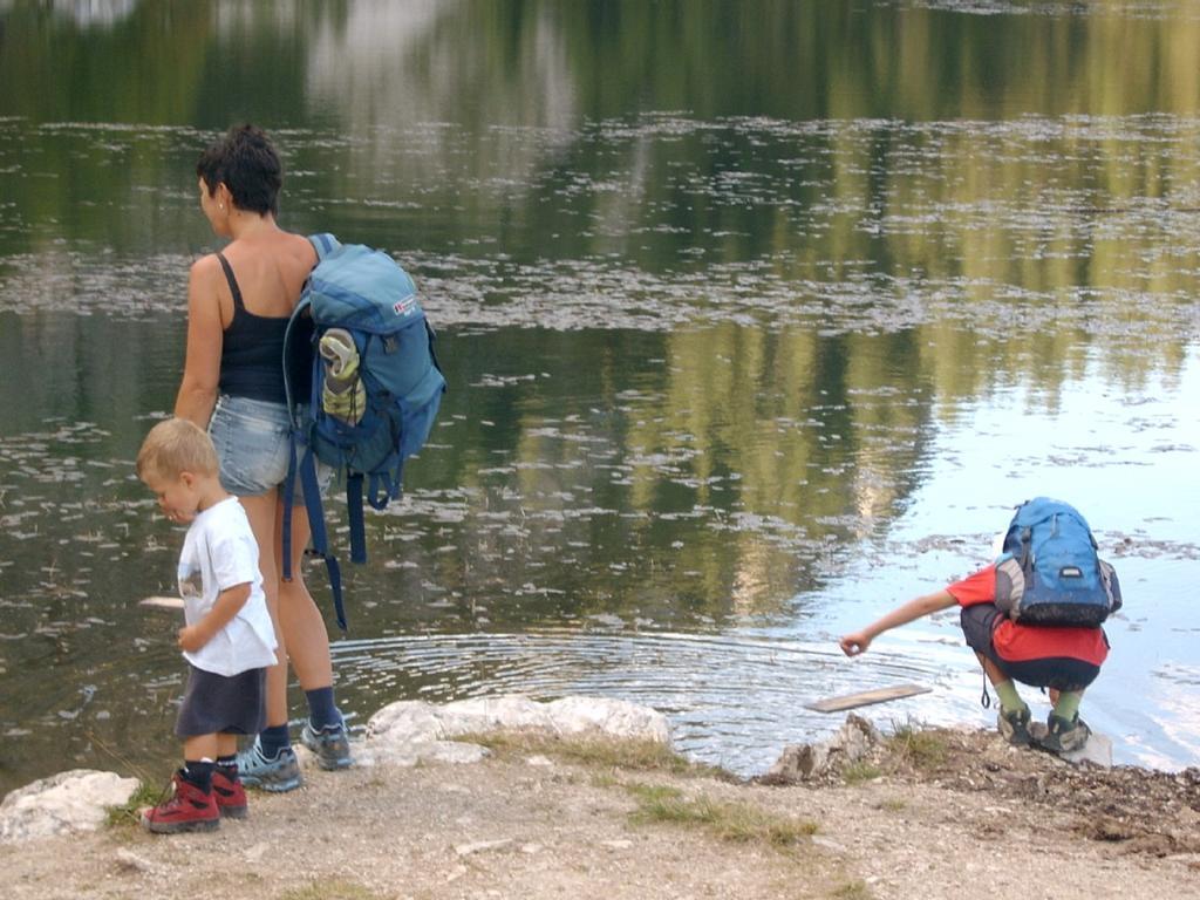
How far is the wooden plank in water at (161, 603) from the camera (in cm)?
1075.8
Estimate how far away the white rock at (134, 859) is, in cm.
1005.5
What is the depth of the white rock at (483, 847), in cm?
1032.8
